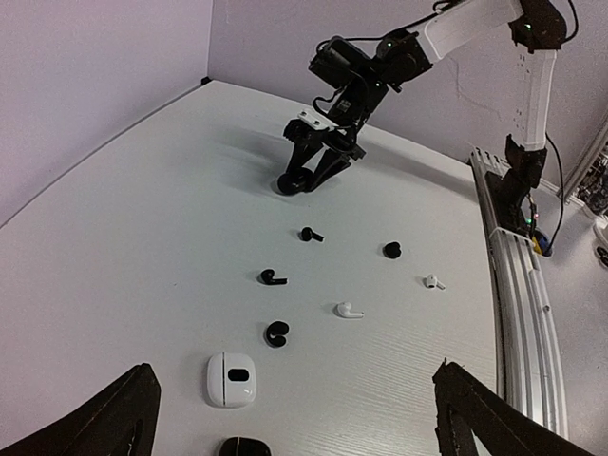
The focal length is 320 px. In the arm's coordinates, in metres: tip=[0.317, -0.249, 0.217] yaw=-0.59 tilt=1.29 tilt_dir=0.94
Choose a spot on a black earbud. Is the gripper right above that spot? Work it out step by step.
Black earbud: at (277, 330)
Going straight down, the gripper lands: below the image
Error right in the image ≈ 0.011 m
Error up in the image ≈ 0.134 m
Image right, in the arm's axes = (cos(yaw), sin(yaw)) = (cos(-0.59), sin(-0.59)) = (0.831, -0.556)
Image up, in the arm's axes = (-sin(yaw), cos(yaw)) = (0.556, 0.831)
Move = error right × image right + error up × image up = 0.011 × (0.831, -0.556) + 0.134 × (0.556, 0.831) = (0.084, 0.105) m
Goal = tip + move = (0.317, -0.249) + (0.084, 0.105) = (0.401, -0.144) m
Length of the move = √(0.084² + 0.105²) = 0.134 m
Lined up (within 0.02 m)? 0.134 ≥ 0.02, so no
